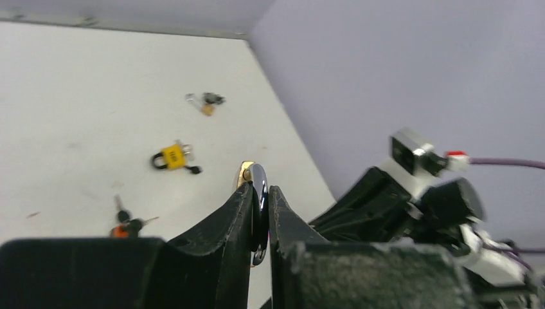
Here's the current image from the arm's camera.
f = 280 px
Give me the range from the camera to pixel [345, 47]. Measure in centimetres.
82.1 cm.
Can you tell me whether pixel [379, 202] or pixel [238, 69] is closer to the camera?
Pixel [379, 202].
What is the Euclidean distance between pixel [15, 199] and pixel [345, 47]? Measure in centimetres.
82.5 cm.
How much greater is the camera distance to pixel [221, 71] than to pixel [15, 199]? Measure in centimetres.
41.4 cm.
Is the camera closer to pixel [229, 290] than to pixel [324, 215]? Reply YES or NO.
YES.
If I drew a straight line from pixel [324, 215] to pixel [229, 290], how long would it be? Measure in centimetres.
27.0 cm.
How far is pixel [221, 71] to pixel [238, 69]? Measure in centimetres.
7.7 cm.
